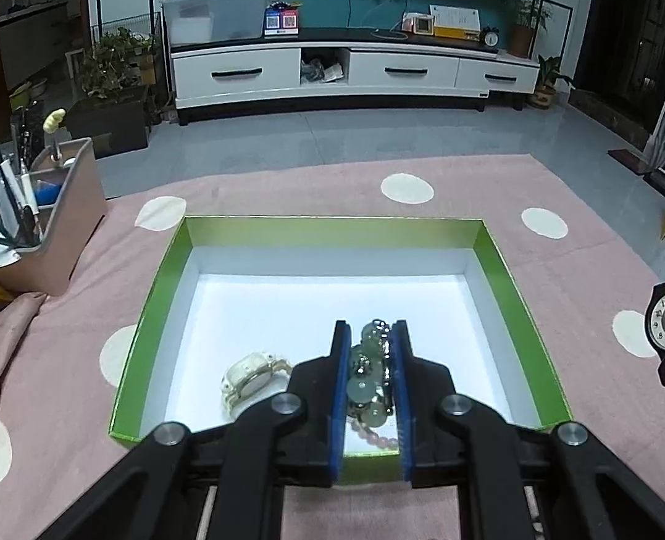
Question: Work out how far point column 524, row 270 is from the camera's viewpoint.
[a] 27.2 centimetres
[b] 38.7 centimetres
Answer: b

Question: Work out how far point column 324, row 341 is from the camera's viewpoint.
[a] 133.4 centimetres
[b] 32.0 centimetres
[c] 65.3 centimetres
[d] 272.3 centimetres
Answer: b

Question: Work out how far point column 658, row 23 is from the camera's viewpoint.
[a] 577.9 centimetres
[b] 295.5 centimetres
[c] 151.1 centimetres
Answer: c

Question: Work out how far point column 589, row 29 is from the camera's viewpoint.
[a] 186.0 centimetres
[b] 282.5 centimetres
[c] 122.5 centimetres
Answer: a

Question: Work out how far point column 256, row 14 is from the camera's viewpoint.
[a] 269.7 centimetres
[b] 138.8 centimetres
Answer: b

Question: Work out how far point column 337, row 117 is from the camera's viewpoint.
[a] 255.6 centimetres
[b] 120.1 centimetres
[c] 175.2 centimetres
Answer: c

